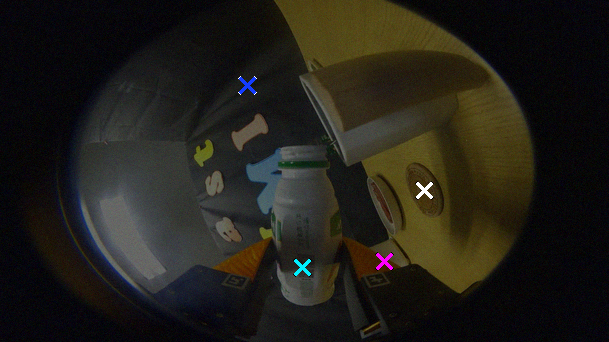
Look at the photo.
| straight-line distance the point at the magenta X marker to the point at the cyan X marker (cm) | 6 |
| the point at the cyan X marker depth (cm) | 10 |
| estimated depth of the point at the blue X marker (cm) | 76 |
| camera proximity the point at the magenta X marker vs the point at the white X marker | point at the magenta X marker |
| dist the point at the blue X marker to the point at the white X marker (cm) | 106 |
